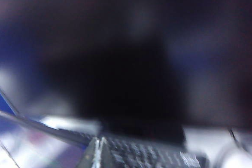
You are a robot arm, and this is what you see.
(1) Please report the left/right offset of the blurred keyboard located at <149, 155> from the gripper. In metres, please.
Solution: right by 0.071 m
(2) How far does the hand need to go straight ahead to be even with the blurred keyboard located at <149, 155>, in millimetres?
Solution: 186 mm
